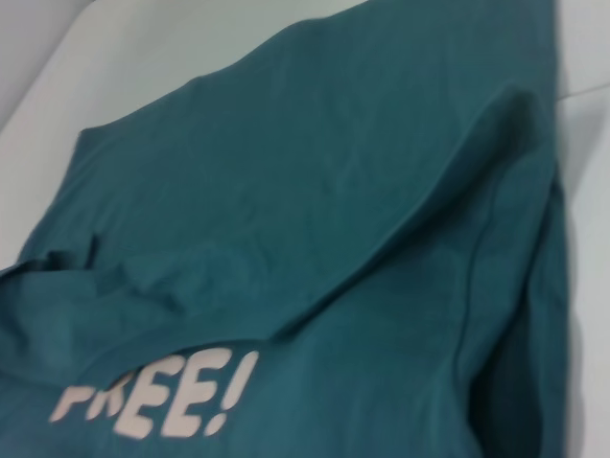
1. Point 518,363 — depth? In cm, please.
26.3 cm
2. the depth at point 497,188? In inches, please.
12.7 in
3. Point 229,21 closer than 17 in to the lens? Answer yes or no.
no
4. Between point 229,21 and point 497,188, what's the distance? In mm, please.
466 mm
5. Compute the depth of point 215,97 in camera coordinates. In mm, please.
592 mm
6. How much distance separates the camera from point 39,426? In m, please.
0.433 m
